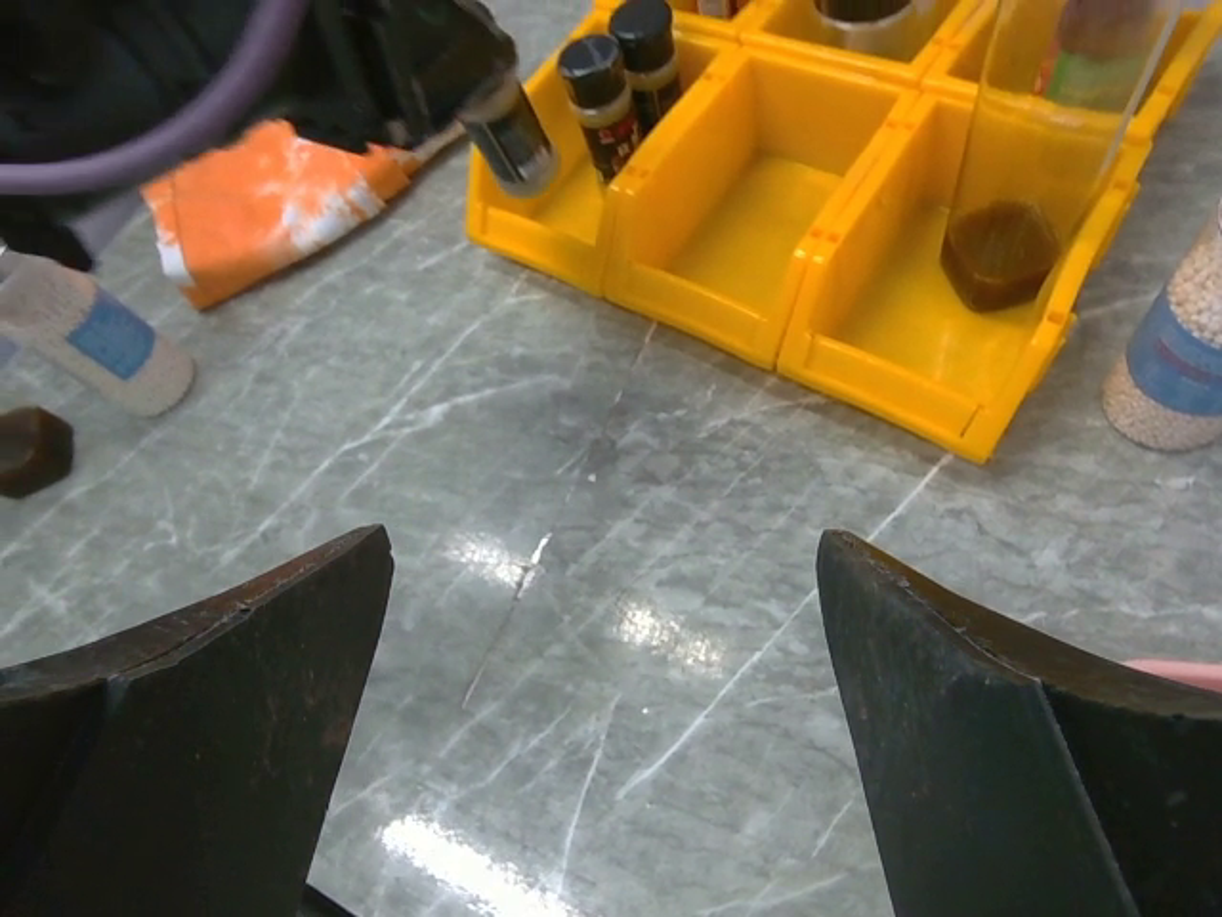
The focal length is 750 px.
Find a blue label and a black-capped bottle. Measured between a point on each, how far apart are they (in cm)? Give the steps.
Blue label: pixel (111, 335), depth ≈ 49.0 cm
Black-capped bottle: pixel (592, 62), depth ≈ 44.8 cm
Offset across the image ≈ 35.6 cm
Depth offset = 49.0 - 44.8 = 4.2 cm
Distance = √(offset across the image² + depth offset²) = √(35.6² + 4.2²) = 35.8 cm
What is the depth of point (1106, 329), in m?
0.421
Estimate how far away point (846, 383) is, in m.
0.400
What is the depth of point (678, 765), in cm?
36.6
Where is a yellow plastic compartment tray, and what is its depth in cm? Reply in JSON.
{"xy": [774, 220], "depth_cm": 50.1}
